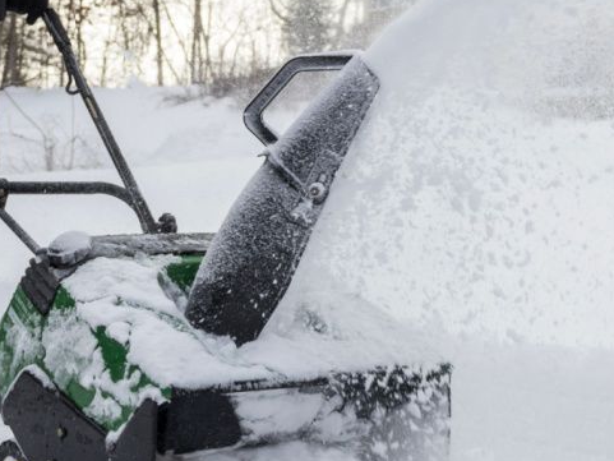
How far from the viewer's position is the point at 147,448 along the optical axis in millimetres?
1763

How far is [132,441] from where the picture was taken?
5.86 ft

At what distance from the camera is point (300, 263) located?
2.03 m

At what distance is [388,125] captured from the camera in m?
2.14

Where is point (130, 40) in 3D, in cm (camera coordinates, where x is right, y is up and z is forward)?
(-450, 485, 2947)

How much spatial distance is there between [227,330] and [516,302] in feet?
10.2

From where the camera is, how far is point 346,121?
6.58 ft

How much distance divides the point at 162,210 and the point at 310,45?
1202 cm

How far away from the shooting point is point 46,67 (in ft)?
104

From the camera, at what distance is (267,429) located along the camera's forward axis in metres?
1.84

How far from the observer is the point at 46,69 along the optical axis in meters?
32.2

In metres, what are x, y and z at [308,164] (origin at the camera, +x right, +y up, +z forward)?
(0.00, 0.11, 1.97)

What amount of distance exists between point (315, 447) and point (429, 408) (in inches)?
9.0

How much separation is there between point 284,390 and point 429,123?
2.33ft

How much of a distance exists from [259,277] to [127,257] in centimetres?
34

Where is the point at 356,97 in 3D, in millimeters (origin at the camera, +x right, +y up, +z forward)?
(85, 228, 2012)

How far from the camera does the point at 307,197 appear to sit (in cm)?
196

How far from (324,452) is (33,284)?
0.62 meters
